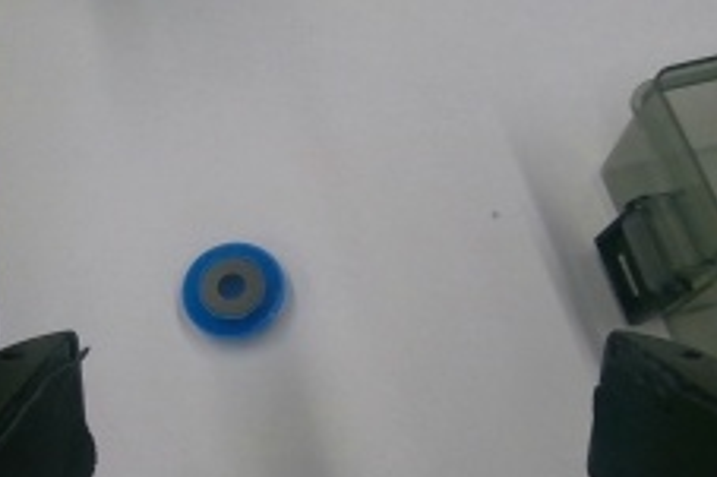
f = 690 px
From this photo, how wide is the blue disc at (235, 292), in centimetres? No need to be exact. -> 3 centimetres
